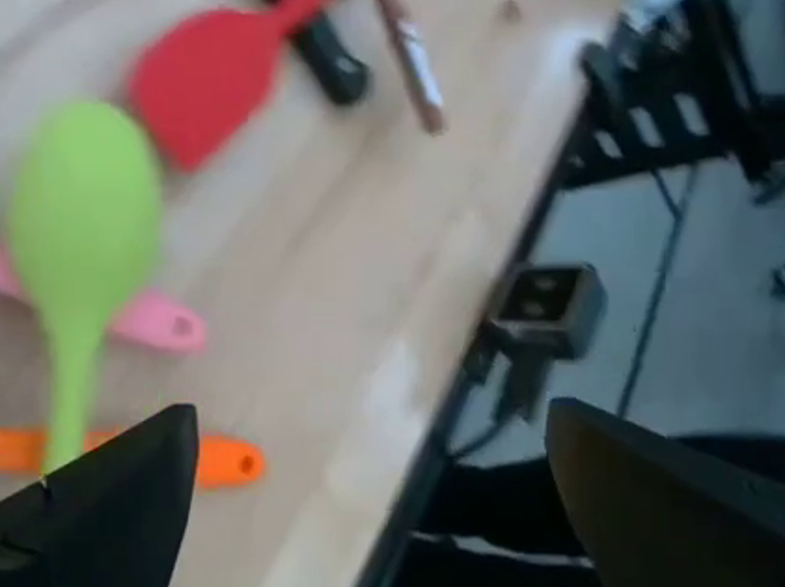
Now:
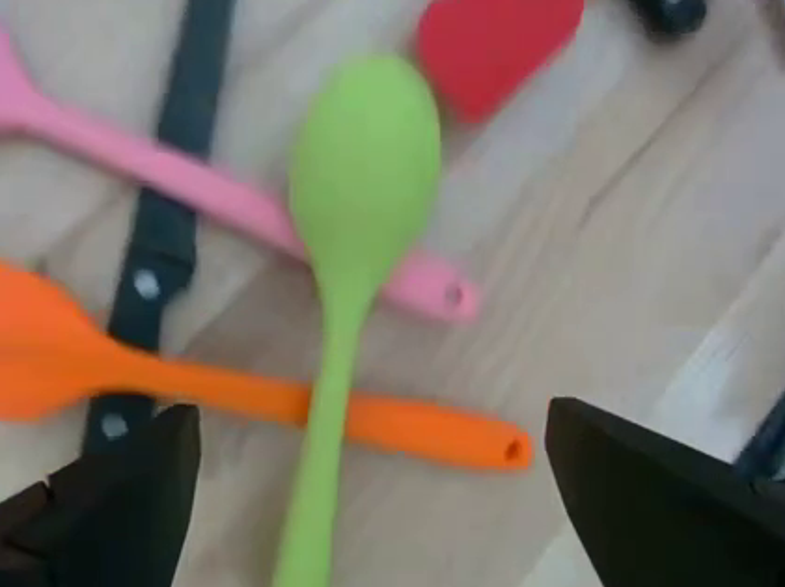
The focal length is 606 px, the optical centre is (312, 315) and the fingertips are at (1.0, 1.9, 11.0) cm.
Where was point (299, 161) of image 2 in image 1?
[14, 204]
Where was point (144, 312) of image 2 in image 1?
out of view
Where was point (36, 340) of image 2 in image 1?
out of view
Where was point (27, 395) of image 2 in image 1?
out of view
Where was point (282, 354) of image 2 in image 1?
[7, 401]
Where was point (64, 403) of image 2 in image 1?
out of view
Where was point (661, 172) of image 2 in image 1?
[344, 214]
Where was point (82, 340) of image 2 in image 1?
out of view
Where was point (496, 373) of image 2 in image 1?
[227, 393]
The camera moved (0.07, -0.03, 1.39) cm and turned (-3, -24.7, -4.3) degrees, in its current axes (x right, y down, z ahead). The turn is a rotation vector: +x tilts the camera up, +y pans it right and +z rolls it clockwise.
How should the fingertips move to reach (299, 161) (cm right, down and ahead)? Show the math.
Match in image 1: (14, 204)
Lens distortion: small
Corrected for the turn = (14, 204) rotated by (3, 24.7, 4.3) degrees = (304, 173)
Parallax in y = 173 - 161 = 12 px
Pixels from centre = 173 - 315 = -142 px
Depth = (focal length * move down - pixels from centre * move ahead) / parallax = (606 * (-0.03) - (-142) * 1.39) / 12 = (-18.18 - (-197.38)) / 12 = 179.2 / 12 = 14.9 cm
Right of the camera = (x - centre x) * depth / focal length = (299 - 312) * 14.9 / 606 = -0.3 cm
Down from the camera = (y - centre y) * depth / focal length = (161 - 315) * 14.9 / 606 = -3.8 cm
Offset = (right, down, depth) - fingertips = (-0.3, -3.8, 14.9) - (1.0, 1.9, 11.0) = (-1.3, -5.7, 3.9) cm
Between the fingers? no
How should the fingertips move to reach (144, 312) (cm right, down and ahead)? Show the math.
Match in image 1: out of view, so can't triangulate
Estimated depth: about 16.2 cm
Right of the camera = (x - centre x) * depth / focal length = (144 - 312) * 16.2 / 606 = -4.5 cm
Down from the camera = (y - centre y) * depth / focal length = (312 - 315) * 16.2 / 606 = -0.1 cm
Offset = (right, down, depth) - fingertips = (-4.5, -0.1, 16.2) - (1.0, 1.9, 11.0) = (-5.5, -2.0, 5.2) cm
Between the fingers? no
